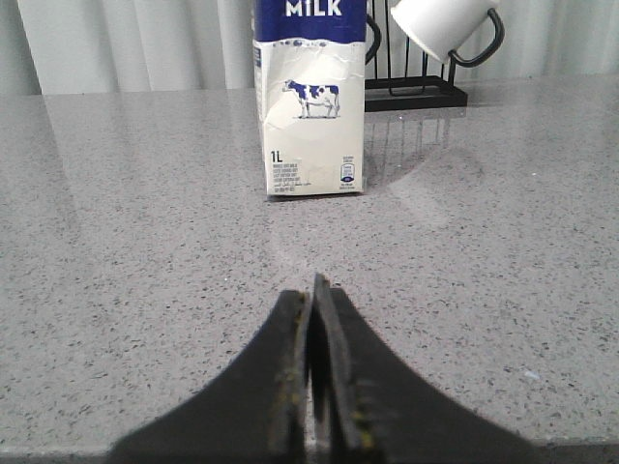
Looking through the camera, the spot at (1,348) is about 8.8 inches away.
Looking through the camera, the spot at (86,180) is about 16.4 inches away.
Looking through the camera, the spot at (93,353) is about 8.6 inches away.
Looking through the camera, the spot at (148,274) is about 10.9 inches away.
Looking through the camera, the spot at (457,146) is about 18.0 inches away.
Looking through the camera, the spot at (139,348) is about 8.7 inches away.
